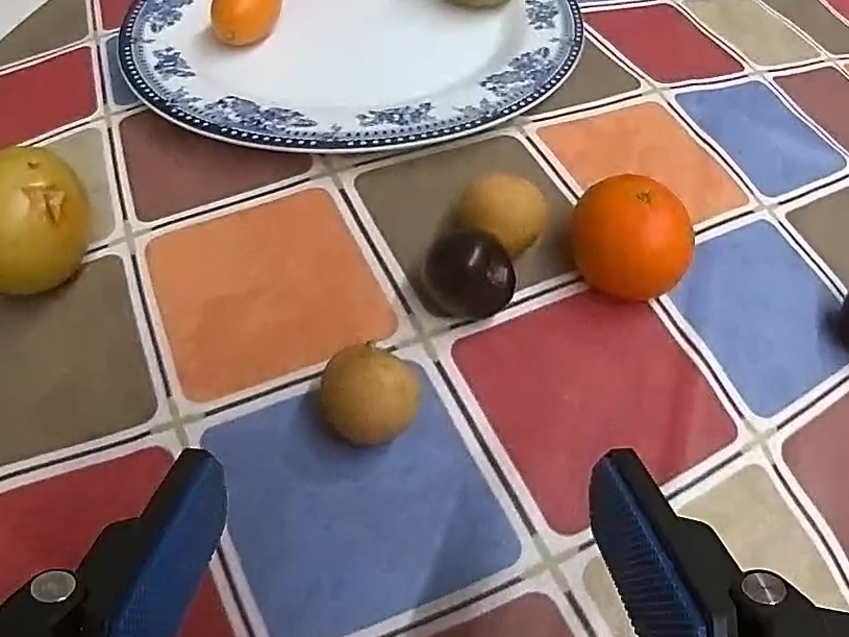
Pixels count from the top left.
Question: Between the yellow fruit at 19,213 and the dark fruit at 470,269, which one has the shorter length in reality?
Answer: The dark fruit.

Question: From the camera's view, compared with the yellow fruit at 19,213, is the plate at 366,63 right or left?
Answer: Right.

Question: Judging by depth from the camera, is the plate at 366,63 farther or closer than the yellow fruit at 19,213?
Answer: Farther.

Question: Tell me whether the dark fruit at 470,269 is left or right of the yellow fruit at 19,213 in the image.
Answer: Right.

